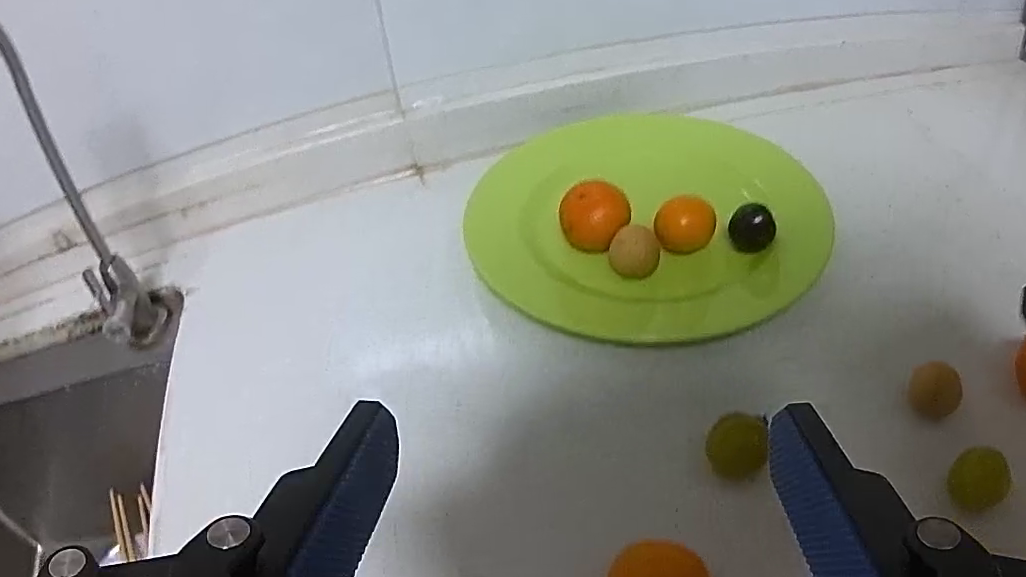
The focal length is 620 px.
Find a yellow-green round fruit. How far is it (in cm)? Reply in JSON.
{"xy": [981, 477], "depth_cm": 20.5}
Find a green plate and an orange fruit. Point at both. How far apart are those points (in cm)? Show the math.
Green plate: at (715, 291), depth ≈ 32.3 cm
Orange fruit: at (592, 210), depth ≈ 34.0 cm
Difference across the image ≈ 7.9 cm
Depth difference = 34.0 - 32.3 = 1.7 cm
Straight-line distance = √(difference across the image² + depth difference²) = √(7.9² + 1.7²) = 8.1 cm
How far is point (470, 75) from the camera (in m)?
0.43
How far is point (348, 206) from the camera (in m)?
0.42
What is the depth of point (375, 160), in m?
0.43
